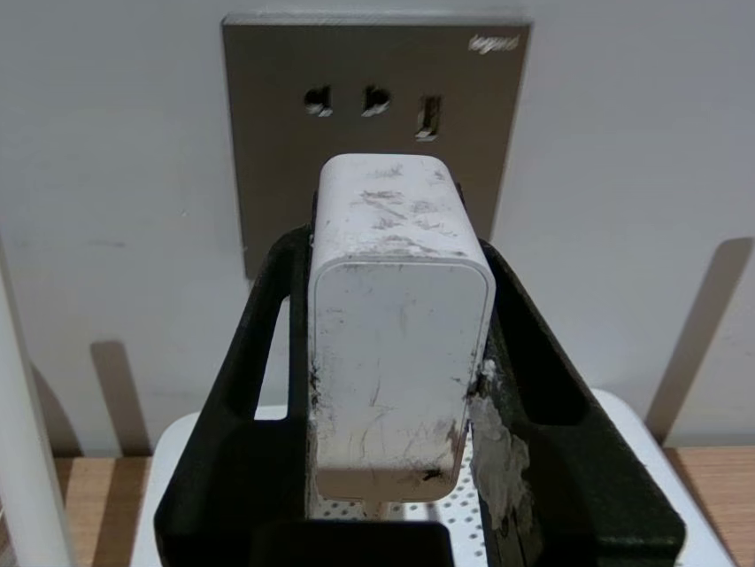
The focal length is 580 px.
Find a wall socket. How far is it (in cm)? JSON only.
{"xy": [376, 134], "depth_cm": 18.5}
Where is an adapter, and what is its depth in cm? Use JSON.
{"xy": [397, 337], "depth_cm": 9.5}
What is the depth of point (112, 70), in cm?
17.5
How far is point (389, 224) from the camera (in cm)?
9.6
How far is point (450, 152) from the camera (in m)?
0.19
